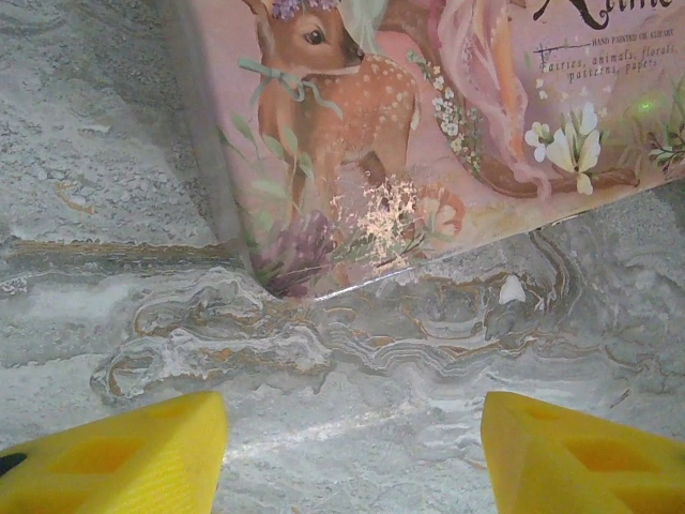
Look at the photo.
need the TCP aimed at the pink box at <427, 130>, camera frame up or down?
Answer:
up
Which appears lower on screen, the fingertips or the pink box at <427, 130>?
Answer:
the fingertips
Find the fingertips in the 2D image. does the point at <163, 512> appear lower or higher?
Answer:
lower
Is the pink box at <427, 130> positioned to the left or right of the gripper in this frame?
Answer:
right
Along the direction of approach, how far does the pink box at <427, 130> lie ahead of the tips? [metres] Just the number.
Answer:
0.059
